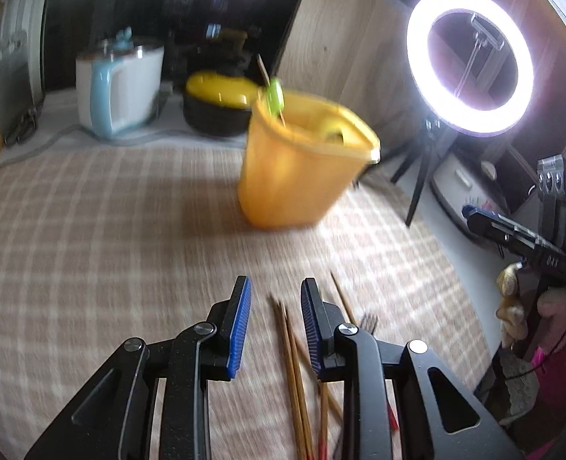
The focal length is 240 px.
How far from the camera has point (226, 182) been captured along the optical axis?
33.0cm

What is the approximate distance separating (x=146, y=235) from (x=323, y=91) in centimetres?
48.8

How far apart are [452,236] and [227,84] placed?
60.7cm

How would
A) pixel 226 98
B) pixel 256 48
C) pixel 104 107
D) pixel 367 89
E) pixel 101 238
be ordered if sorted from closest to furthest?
pixel 101 238 < pixel 104 107 < pixel 226 98 < pixel 256 48 < pixel 367 89

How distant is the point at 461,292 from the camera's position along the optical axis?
36.4cm

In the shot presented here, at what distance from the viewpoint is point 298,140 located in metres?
0.19

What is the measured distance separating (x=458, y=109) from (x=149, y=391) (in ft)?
1.59

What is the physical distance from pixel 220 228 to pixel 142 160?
172mm

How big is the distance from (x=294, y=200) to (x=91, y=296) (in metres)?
0.24

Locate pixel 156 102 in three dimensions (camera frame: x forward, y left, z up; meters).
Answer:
(0.358, 0.240, 0.243)

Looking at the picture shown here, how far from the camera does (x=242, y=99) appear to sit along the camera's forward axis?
34.5 cm

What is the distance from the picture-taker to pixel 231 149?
1.258 ft

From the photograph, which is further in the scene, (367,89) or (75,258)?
(367,89)

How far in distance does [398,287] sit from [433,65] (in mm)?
362

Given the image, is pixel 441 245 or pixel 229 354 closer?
pixel 229 354

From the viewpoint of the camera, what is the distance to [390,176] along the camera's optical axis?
0.54m

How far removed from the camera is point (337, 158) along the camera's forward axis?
0.21 meters

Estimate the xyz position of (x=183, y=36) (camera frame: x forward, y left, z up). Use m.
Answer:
(0.368, 0.223, 0.443)

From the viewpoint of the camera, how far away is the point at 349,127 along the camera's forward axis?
0.28m

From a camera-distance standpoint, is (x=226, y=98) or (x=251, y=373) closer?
(x=251, y=373)

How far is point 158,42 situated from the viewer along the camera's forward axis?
289 millimetres

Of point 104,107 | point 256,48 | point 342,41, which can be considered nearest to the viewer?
point 104,107

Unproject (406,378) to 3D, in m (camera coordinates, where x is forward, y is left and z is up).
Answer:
(0.059, -0.041, -0.049)
